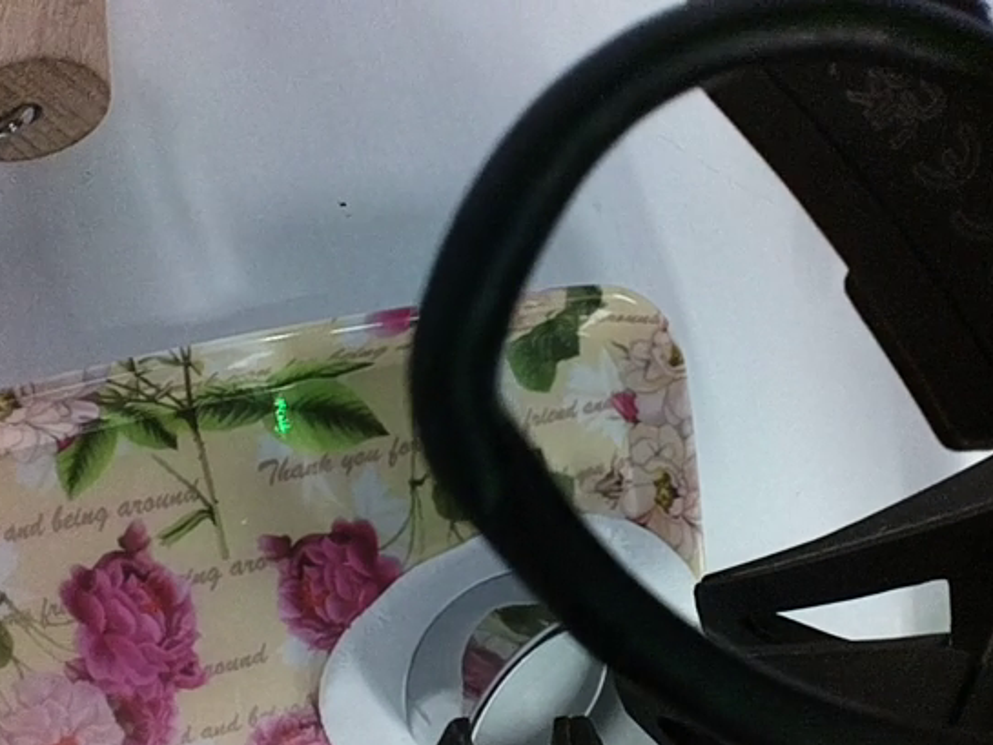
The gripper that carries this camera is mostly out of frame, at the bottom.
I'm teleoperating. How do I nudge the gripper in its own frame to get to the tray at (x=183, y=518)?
Left by 71 mm, up by 21 mm, forward by 32 mm
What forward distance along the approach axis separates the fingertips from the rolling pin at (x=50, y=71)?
26 mm
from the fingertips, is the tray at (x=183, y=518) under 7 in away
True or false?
True
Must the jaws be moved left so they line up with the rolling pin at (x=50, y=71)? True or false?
True
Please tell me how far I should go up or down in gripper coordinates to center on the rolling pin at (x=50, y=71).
Up by 110 mm
